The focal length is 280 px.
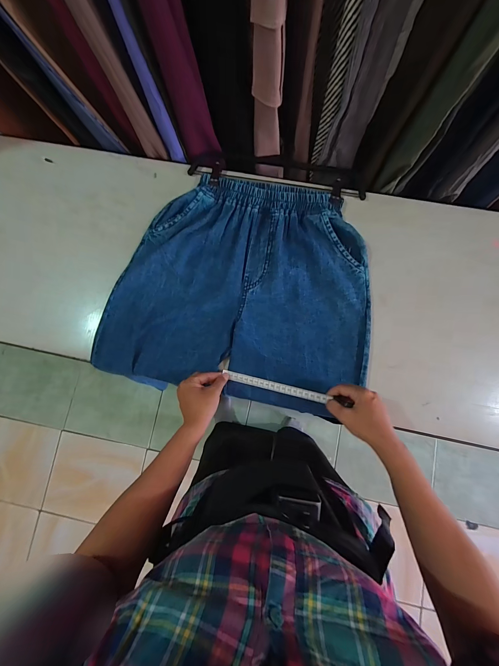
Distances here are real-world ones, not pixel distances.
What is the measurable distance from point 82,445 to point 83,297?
3.080ft

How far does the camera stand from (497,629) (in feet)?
0.85

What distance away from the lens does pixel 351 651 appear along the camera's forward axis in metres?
0.18

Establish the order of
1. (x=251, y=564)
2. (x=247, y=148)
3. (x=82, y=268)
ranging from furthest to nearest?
(x=82, y=268) > (x=247, y=148) > (x=251, y=564)

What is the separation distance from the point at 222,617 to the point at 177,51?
64.0cm

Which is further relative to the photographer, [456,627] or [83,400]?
[83,400]

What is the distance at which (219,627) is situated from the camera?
18.9cm

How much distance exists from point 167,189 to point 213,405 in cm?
46.8

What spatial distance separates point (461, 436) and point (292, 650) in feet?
1.51

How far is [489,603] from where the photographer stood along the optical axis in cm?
27.1

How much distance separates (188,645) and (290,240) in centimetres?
54.3

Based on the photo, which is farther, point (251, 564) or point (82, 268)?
point (82, 268)

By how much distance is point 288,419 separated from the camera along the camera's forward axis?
3.866ft

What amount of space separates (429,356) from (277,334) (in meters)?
0.29

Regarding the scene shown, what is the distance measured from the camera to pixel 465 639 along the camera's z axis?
270 millimetres

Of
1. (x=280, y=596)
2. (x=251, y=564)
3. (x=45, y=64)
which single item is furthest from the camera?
(x=45, y=64)

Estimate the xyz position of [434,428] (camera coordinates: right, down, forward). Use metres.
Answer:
(0.322, 0.167, 0.481)

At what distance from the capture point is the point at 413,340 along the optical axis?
52.5cm

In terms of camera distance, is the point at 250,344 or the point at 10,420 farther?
the point at 10,420

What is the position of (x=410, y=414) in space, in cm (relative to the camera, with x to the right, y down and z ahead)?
(27.8, 14.0, 47.5)

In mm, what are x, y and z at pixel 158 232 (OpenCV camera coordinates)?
(-183, -202, 551)

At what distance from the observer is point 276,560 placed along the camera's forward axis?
0.23 meters

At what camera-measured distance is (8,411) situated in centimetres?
123.9
